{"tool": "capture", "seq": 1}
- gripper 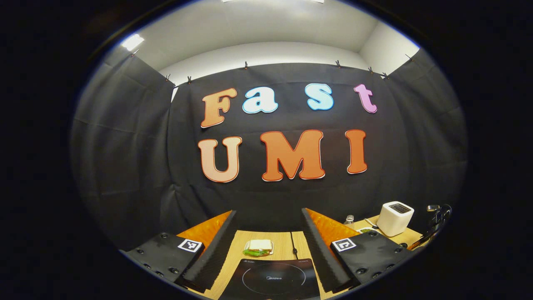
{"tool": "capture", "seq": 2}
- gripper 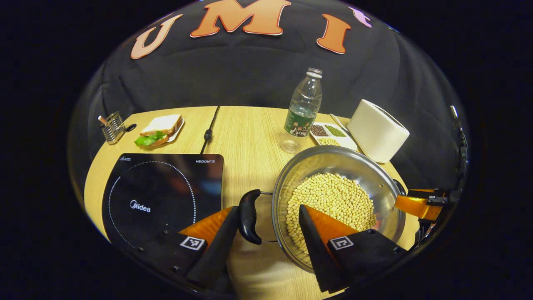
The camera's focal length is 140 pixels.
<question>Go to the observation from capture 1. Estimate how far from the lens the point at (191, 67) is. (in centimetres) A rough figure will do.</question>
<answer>149</answer>
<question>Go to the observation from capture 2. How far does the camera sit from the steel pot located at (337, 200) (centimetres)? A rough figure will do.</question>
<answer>22</answer>
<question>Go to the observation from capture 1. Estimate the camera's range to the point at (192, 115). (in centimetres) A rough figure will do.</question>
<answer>91</answer>
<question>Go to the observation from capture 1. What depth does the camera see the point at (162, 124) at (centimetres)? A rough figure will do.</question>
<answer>82</answer>
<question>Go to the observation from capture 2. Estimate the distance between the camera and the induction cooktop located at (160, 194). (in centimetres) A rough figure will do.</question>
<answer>15</answer>
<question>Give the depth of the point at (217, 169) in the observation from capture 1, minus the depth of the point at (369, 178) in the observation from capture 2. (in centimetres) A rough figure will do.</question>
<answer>57</answer>
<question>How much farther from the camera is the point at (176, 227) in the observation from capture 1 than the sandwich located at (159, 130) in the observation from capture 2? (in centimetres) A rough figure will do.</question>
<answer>35</answer>
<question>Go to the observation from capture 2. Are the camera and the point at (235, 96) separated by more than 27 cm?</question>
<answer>Yes</answer>
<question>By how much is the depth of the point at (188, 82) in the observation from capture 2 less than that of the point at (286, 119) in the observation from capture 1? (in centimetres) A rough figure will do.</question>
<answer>36</answer>
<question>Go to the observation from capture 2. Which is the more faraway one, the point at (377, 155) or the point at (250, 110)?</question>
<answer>point at (250, 110)</answer>
